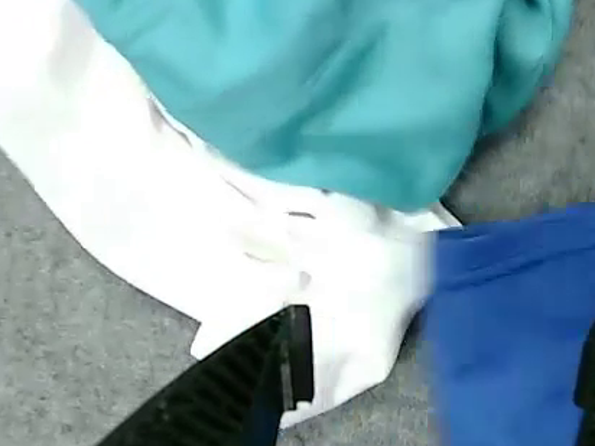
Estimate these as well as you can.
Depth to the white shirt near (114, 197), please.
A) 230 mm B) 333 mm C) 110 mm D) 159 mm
A
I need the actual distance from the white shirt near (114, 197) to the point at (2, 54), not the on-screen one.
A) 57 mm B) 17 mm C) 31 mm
A
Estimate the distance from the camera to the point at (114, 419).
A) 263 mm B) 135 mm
A
